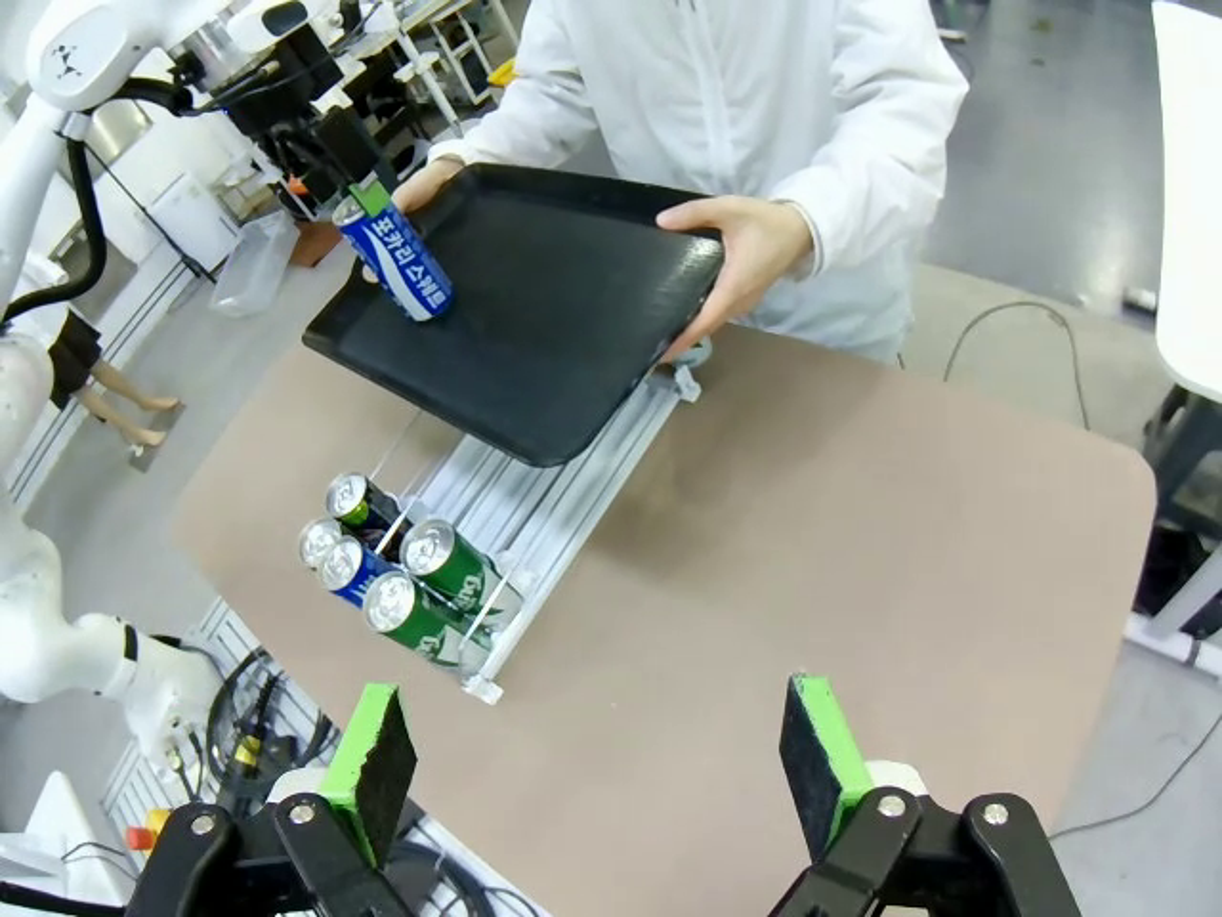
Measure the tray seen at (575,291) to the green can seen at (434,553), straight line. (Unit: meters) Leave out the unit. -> 0.246
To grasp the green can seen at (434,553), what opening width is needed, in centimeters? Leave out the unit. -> 4.9
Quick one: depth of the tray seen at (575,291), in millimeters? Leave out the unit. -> 572
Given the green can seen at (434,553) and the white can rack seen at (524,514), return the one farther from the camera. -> white can rack
